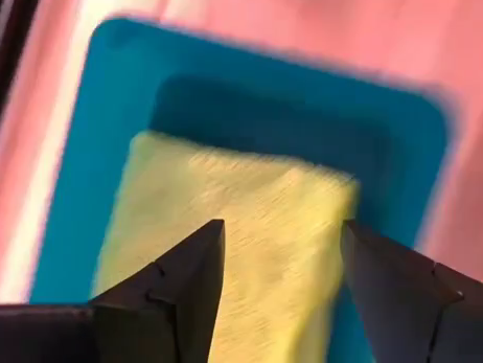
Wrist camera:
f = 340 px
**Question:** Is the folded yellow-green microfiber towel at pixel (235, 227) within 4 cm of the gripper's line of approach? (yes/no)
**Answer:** No.

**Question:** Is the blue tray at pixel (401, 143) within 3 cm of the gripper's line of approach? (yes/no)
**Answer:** No.

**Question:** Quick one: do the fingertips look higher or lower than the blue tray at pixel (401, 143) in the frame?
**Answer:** Lower.

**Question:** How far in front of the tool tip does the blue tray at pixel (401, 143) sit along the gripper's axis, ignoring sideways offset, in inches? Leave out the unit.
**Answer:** 4.3

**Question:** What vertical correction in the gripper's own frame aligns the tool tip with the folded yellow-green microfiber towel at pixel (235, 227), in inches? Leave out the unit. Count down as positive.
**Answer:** 1.9

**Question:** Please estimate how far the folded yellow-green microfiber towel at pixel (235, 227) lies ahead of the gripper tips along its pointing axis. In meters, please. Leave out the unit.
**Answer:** 0.098

